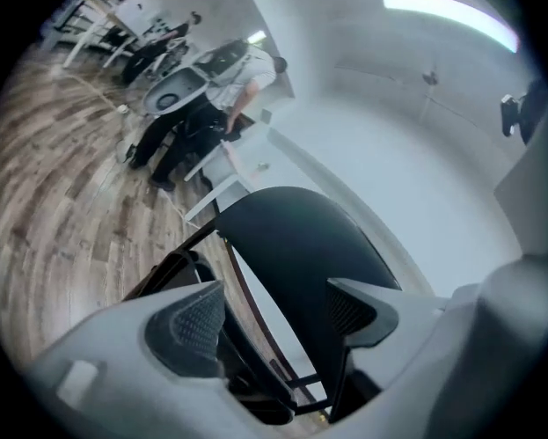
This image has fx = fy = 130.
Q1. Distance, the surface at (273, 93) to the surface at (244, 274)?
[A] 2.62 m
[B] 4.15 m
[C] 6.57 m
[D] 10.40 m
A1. [B]

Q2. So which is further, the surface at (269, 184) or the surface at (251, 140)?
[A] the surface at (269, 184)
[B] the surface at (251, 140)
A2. [B]

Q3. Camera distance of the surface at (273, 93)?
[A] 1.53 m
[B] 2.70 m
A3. [B]

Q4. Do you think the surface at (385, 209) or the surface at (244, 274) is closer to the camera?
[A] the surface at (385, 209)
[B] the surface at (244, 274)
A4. [A]

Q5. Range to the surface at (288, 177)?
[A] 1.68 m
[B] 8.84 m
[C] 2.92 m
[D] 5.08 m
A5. [A]

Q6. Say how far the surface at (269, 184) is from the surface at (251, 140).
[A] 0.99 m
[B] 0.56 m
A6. [A]

